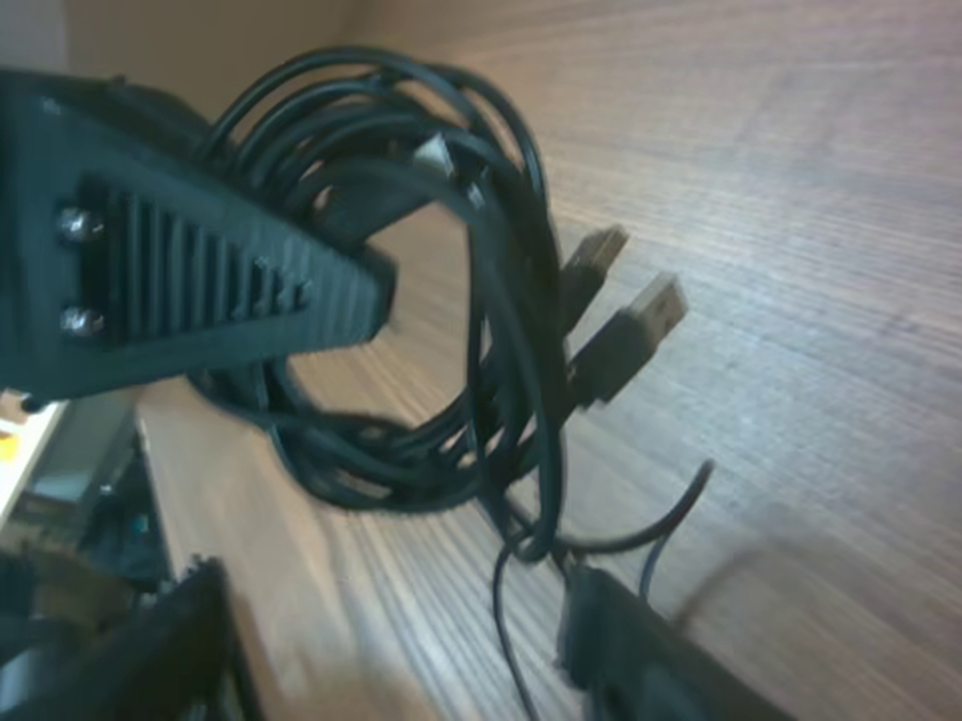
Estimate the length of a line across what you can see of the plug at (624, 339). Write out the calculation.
Actual size ≈ 1.2 cm
Endpoints: (607, 322), (646, 362)
Apparent size = sqrt((646 - 607)^2 + (362 - 322)^2) = 56 px
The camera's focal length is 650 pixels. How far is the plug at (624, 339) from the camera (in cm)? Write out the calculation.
Depth = focal length * actual size / apparent size = 650 * 1.2 / 56 = 13.9 cm
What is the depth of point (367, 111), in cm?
12.7
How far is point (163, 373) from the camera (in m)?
0.14
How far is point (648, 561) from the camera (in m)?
0.26
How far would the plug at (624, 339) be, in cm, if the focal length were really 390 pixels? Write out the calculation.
Depth = focal length * actual size / apparent size = 390 * 1.2 / 56 = 8.4 cm
